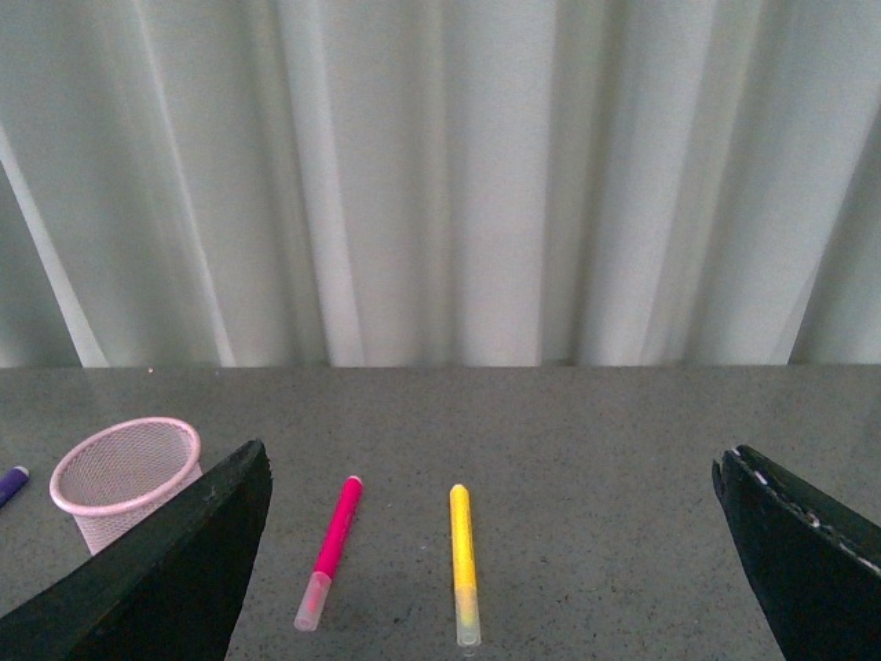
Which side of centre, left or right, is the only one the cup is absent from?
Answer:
right
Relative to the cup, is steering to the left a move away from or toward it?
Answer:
toward
